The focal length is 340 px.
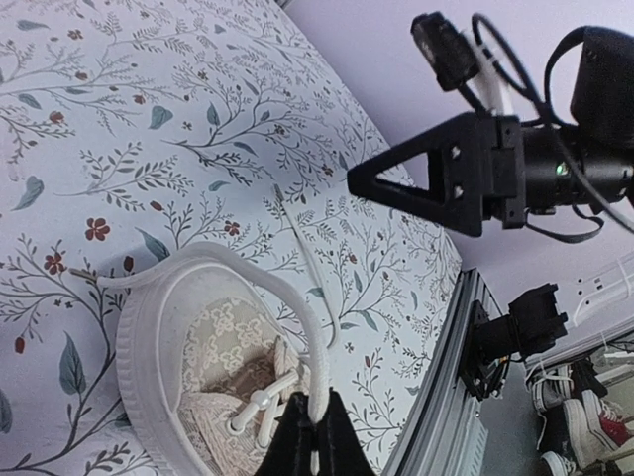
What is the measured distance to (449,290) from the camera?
497 mm

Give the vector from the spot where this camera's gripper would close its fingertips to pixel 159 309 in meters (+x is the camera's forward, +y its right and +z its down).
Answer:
(0.045, -0.070, -0.017)

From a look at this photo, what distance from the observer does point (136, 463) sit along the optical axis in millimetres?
129

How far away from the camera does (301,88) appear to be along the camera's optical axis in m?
0.465

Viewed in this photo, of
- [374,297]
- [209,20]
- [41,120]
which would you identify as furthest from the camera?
[209,20]

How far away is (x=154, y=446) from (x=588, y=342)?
80.7 cm

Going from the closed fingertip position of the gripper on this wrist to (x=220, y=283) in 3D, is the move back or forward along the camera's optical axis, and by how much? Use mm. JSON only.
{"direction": "forward", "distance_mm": 71}

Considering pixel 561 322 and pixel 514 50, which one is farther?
pixel 514 50

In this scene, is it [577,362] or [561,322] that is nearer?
[561,322]

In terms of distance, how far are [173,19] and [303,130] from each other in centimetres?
21.9

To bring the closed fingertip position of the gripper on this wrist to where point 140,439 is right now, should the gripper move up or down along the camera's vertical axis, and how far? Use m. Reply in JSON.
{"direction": "down", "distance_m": 0.053}

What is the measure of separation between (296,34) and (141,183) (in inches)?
20.55

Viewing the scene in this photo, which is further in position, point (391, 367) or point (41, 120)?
point (391, 367)

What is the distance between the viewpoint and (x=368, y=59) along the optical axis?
617mm

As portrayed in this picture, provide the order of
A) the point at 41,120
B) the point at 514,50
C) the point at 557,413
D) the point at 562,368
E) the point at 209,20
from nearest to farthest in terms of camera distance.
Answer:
the point at 41,120
the point at 209,20
the point at 514,50
the point at 557,413
the point at 562,368

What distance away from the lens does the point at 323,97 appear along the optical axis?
504mm

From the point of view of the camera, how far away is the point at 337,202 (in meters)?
0.382

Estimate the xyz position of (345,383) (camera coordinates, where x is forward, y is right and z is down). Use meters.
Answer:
(0.259, 0.026, 0.123)

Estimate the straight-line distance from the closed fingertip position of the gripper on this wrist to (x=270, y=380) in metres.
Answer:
0.088

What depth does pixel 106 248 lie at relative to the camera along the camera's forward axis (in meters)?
0.176

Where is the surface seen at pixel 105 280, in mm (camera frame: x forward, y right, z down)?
(168, -120, 27)

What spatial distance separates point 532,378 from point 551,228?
0.350 m

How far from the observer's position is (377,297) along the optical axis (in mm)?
348

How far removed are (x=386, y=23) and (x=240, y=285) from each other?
24.57 inches

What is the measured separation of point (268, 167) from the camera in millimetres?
324

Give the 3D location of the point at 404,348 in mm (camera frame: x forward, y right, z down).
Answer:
(340, 97, 124)

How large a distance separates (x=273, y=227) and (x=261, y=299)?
0.375 ft
